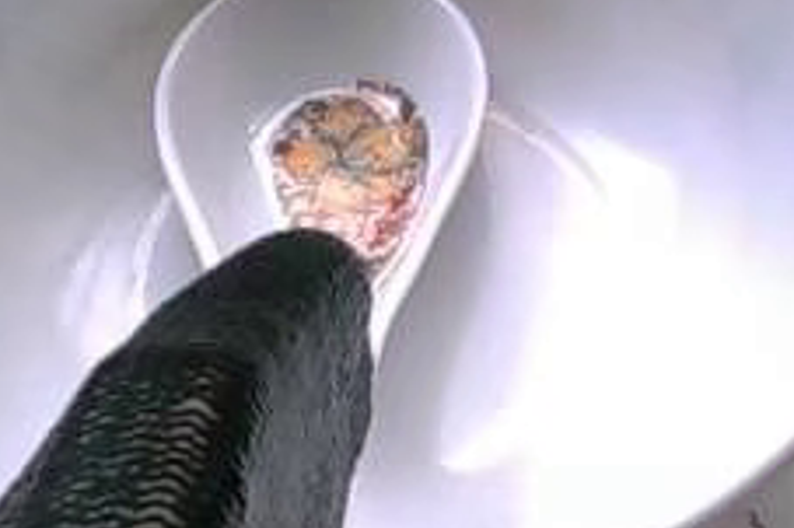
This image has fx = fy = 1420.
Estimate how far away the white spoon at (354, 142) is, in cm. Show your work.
Real span ≈ 4.0 cm
Edge pixels: (169, 51), (457, 193)
Span in pixels = sqrt((457 - 169)^2 + (193 - 51)^2) = 321 px
Depth = focal length * real span / span in pixels = 1420 * 4.0 / 321 = 17.7 cm
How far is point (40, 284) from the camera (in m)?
0.161
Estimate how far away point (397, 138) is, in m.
0.174
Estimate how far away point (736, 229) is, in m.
0.159
